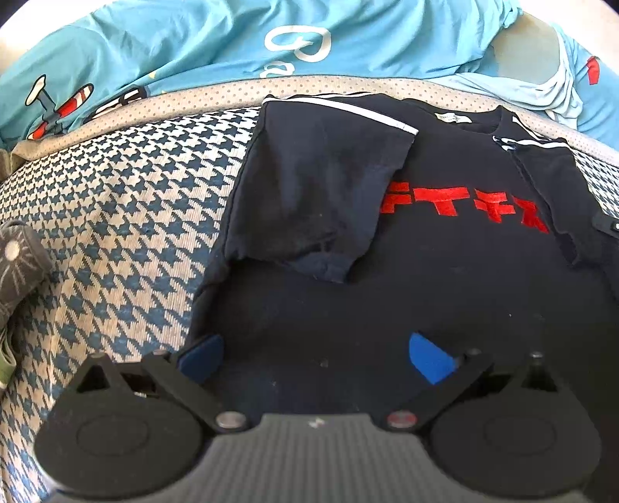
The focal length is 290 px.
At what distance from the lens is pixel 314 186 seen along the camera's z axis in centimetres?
19.2

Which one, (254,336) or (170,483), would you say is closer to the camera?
(170,483)

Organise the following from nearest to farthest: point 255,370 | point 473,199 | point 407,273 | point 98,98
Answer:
point 255,370 < point 407,273 < point 473,199 < point 98,98

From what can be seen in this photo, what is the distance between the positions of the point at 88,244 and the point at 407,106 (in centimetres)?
29.8

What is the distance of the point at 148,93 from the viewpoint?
246mm

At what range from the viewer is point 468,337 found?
0.482ft

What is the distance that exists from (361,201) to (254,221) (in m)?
0.071

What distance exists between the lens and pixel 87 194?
7.94 inches

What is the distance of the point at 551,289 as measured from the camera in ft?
0.525

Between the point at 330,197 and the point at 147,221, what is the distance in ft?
0.448

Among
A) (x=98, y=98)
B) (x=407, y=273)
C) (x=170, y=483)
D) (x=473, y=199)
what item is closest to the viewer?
(x=170, y=483)

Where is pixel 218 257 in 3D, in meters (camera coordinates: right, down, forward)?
(-0.055, -0.006, 0.157)

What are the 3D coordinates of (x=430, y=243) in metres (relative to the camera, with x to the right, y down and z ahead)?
(0.073, -0.016, 0.175)

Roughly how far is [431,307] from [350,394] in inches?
2.67

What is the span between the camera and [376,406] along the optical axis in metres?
0.131

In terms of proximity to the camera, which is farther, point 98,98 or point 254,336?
point 98,98

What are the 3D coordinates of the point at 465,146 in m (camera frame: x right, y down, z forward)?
(0.131, -0.107, 0.214)

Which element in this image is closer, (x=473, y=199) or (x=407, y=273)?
(x=407, y=273)

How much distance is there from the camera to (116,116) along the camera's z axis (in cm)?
24.6

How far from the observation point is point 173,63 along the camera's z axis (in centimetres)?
23.0

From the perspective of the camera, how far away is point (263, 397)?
5.21 inches

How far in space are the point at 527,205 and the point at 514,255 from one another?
0.202 feet
